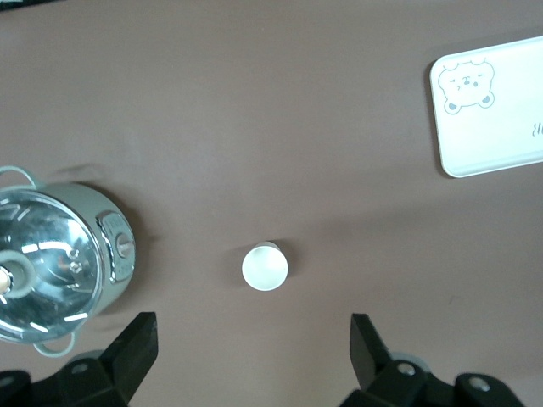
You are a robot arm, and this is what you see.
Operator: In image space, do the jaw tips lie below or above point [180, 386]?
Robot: above
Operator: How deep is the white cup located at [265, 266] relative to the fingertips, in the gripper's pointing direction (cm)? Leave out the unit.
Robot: 38.3
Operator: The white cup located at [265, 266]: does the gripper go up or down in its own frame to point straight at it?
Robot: down
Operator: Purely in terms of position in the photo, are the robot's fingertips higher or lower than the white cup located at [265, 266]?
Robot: lower
